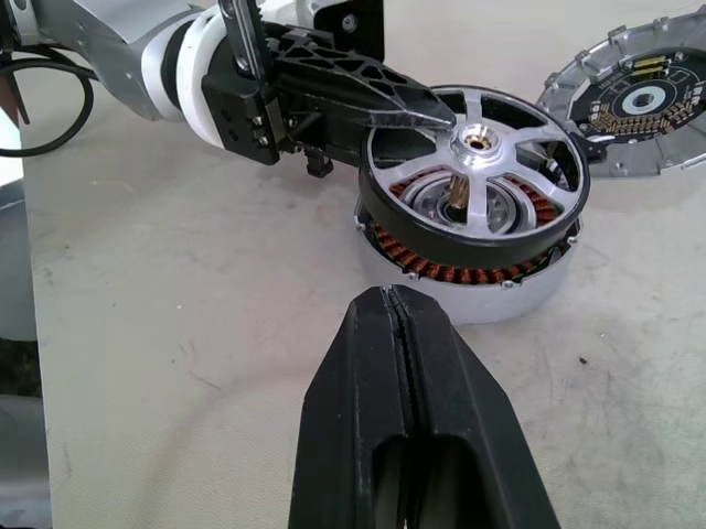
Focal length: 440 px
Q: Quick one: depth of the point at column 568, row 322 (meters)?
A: 0.171 m
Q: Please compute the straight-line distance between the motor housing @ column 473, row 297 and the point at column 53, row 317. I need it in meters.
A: 0.193 m
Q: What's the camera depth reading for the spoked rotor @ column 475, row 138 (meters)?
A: 0.159 m
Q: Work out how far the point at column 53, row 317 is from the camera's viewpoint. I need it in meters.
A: 0.205 m
